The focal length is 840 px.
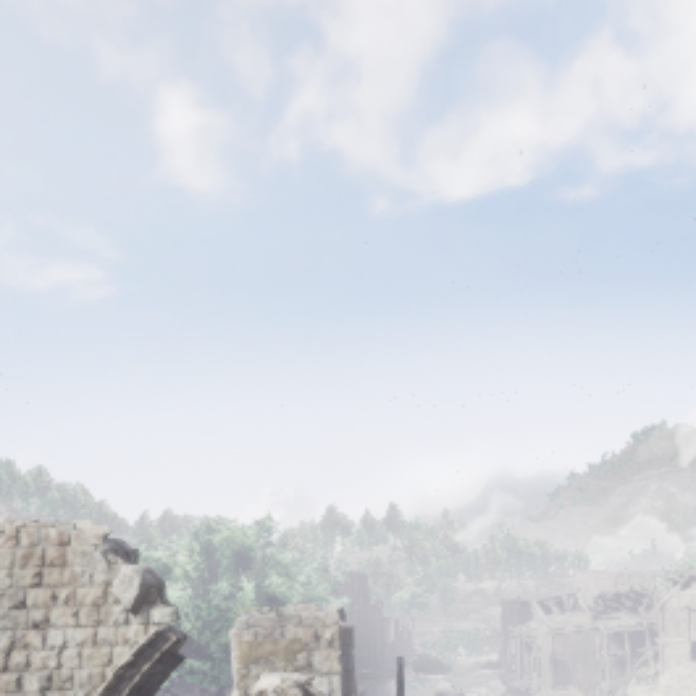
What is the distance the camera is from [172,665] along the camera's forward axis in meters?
10.8

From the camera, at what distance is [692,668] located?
175 ft

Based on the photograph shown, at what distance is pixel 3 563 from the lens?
10.9m

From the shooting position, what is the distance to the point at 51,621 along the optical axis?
10699 mm

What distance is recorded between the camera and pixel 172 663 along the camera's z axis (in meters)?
10.8
